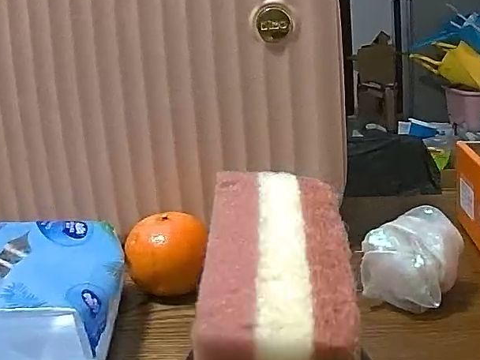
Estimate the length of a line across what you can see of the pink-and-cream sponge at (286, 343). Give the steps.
Physical size ≈ 3.0 cm
Edge pixels: (193, 343), (359, 343)
Apparent size = 359 - 193 = 166 px
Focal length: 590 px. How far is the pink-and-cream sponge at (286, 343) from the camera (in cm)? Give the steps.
Depth = focal length × physical size / apparent size = 590 × 3.0 / 166 = 10.7 cm
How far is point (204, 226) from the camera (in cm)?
41.4
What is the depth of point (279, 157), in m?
0.437
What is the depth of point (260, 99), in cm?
42.3
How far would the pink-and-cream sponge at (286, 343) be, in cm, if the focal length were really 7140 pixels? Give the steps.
Depth = focal length × physical size / apparent size = 7140 × 3.0 / 166 = 129.0 cm
